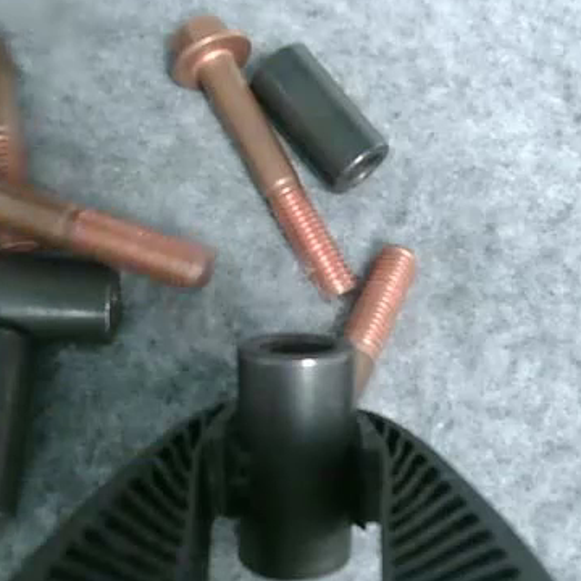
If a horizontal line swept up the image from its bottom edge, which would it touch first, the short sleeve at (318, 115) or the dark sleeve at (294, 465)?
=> the dark sleeve
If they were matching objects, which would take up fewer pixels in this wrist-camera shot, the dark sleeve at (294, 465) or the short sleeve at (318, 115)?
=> the short sleeve
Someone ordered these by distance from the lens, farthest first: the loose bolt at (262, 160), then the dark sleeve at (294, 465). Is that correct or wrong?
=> correct
